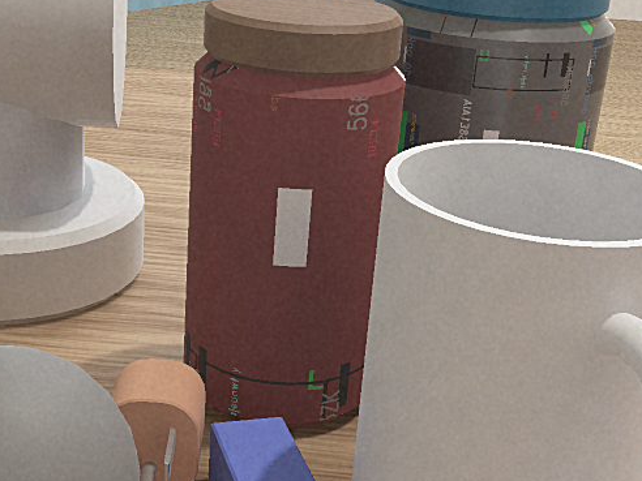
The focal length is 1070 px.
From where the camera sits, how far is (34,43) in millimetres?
374

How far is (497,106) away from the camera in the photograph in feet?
1.18

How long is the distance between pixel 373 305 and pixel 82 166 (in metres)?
0.21

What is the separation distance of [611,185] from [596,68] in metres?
0.09

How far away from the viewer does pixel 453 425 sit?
0.827ft

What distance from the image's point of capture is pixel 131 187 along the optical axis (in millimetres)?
453

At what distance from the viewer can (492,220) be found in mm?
305

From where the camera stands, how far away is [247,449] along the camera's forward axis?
1.002 feet

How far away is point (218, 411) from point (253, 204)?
7.8 centimetres

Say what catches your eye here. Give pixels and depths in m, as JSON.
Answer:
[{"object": "jar", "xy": [287, 198], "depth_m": 0.316}, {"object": "plug", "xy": [163, 424], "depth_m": 0.303}]

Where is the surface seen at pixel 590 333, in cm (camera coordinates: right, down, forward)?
(5.8, 2.0, 23.8)

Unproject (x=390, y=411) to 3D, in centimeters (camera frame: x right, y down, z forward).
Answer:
(1.7, 4.2, 26.5)

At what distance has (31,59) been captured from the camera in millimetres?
377

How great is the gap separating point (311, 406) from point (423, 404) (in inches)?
3.73

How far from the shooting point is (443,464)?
25.7cm
